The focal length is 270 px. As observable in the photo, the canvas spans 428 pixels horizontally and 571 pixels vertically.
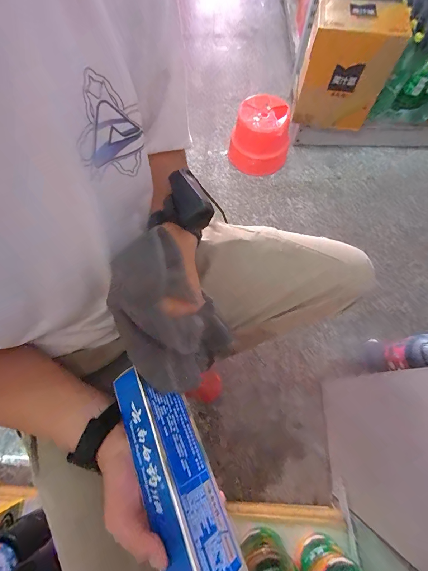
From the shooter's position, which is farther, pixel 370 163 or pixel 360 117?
pixel 370 163

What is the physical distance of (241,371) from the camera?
0.923 meters

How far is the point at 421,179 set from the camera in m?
1.254

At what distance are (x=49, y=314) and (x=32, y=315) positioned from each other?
0.018 metres

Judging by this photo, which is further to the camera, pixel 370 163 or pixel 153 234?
pixel 370 163

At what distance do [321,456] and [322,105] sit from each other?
139.1 cm

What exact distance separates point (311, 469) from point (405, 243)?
97.5 cm

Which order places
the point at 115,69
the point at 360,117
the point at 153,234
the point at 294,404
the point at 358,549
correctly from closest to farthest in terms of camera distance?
the point at 115,69 < the point at 153,234 < the point at 358,549 < the point at 294,404 < the point at 360,117

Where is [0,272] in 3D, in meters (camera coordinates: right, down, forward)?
(-0.187, -0.011, 0.233)

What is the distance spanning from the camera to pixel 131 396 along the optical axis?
0.277m

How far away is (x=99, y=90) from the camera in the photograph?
8.19 inches

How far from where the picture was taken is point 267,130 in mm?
1044

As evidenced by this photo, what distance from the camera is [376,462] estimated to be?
69.4 centimetres

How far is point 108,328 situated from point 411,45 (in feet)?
4.191

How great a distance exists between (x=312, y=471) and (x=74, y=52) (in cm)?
104.0

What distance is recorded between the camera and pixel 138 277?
27.1 centimetres

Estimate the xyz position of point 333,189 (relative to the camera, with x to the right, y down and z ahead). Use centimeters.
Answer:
(55.1, -44.3, 122.2)

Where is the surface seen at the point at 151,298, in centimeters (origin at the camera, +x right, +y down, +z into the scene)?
(-6.4, 1.4, 27.2)

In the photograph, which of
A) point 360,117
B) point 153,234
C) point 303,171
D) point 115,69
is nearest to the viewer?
point 115,69

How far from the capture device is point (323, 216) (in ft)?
3.813

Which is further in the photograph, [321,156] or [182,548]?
[321,156]

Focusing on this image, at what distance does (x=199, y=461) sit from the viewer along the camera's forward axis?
0.879 ft

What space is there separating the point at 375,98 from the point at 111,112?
120.6 cm
